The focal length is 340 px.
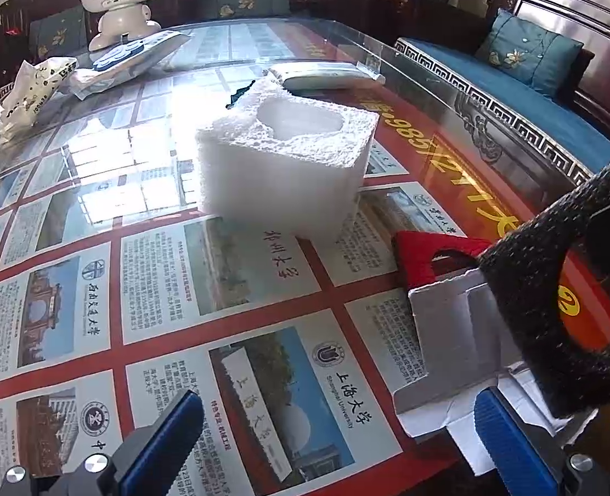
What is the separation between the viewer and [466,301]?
118 millimetres

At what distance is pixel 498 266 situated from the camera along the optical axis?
3.55 inches

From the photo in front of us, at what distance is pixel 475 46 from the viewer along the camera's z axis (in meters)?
1.297

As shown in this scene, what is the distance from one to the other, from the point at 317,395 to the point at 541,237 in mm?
98

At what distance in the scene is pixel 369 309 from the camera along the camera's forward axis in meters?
0.152

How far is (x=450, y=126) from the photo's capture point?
1.075ft

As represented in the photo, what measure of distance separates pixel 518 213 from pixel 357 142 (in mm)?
154

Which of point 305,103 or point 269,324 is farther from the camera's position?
point 305,103

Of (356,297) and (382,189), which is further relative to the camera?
(382,189)

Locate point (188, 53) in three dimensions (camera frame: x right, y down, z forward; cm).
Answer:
(-21.4, -35.3, 50.8)

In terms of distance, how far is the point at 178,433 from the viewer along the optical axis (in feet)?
0.278

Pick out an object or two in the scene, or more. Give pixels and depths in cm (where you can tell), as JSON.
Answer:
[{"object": "blue-cushioned wooden bench", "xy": [530, 85], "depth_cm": 104.6}, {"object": "white foam block", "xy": [283, 162], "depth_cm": 15.0}, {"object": "glass table", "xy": [63, 283]}, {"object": "flat white packet", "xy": [327, 78], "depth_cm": 34.4}]

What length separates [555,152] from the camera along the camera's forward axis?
0.624 meters

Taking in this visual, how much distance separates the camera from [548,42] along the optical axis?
36.03 inches

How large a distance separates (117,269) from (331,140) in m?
0.128

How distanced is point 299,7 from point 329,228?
198.7 cm

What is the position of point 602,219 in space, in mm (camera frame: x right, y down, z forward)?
(78, -11, 64)

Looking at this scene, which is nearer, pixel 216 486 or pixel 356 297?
pixel 216 486
